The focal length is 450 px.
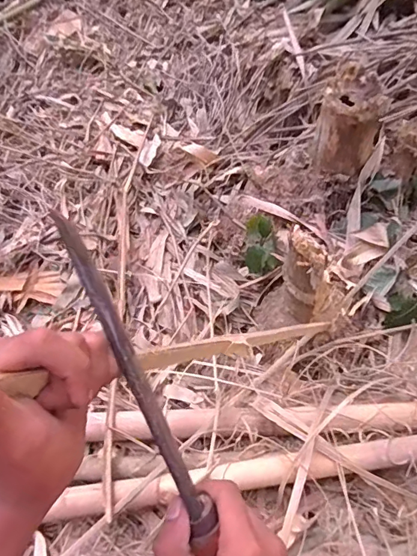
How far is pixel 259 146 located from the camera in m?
1.311

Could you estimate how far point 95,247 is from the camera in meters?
1.122

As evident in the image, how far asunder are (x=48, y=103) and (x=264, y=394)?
4.258ft

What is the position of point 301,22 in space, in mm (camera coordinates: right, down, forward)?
(279, -768, 1365)

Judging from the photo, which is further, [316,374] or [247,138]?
[247,138]

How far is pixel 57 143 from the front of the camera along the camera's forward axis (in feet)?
4.651

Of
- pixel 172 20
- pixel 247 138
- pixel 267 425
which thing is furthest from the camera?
pixel 172 20

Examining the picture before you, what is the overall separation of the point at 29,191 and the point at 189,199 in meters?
0.440

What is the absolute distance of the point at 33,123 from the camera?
146.9 cm

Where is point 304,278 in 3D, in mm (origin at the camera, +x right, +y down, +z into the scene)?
(160, 2, 749)

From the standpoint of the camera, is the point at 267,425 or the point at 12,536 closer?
the point at 12,536

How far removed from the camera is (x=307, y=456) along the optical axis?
2.130 ft

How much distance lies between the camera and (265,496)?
715 mm

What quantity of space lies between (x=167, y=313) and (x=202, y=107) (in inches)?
30.33

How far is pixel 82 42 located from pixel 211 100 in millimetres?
709

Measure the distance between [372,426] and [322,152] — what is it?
559 millimetres

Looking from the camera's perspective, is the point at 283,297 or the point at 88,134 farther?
the point at 88,134

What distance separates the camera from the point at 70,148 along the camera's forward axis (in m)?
1.400

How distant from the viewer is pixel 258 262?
0.992 metres

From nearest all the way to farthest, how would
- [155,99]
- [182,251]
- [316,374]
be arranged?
[316,374] → [182,251] → [155,99]

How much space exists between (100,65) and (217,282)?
1.169 m

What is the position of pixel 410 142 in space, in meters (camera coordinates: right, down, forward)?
(0.417, -0.282, 0.929)

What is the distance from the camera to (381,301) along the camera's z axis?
32.84 inches
